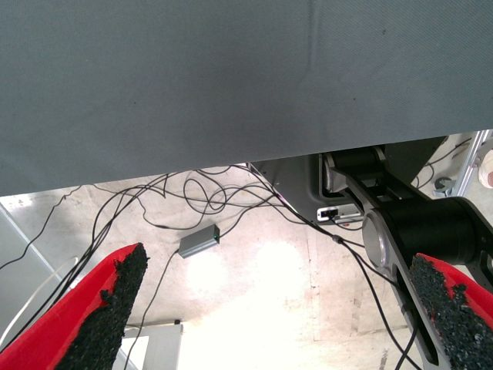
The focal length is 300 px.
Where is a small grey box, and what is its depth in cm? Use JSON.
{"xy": [202, 239], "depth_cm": 139.1}
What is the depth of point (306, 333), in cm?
207.8
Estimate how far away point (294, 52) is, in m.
0.20
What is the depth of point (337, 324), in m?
2.02
